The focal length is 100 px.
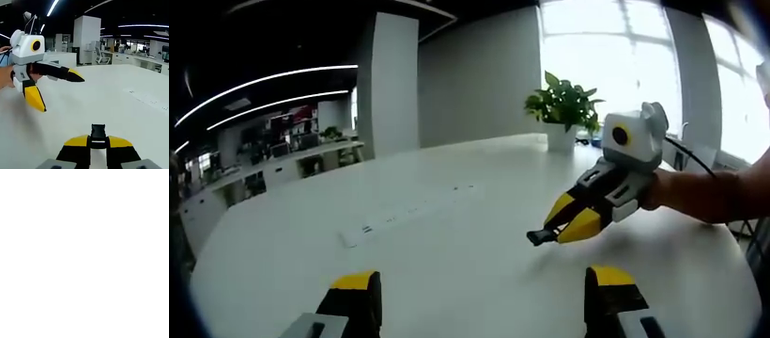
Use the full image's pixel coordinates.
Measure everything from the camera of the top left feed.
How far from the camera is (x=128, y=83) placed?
1.306ft

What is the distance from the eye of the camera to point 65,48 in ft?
18.667

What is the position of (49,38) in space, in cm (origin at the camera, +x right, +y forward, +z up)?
(-208.2, 524.6, 266.5)

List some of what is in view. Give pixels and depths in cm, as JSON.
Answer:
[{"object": "white counter", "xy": [147, 136], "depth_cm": 13.7}]

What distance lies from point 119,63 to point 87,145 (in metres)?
2.917

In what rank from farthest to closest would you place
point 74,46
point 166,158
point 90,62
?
point 74,46, point 90,62, point 166,158

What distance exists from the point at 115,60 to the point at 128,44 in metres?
3.016

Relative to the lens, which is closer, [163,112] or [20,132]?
[20,132]

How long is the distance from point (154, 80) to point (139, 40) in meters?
5.547

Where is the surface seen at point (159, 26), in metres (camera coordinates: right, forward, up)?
(3.224, 3.182, 2.808)

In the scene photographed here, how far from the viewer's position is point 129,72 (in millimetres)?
563

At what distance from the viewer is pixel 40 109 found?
0.455 feet

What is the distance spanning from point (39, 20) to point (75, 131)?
1.833 meters

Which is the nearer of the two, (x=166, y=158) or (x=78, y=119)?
(x=166, y=158)

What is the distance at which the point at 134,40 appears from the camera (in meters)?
4.828

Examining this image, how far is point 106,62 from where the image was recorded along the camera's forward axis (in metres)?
3.296

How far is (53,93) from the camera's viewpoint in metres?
0.310

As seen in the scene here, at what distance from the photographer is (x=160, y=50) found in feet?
13.898
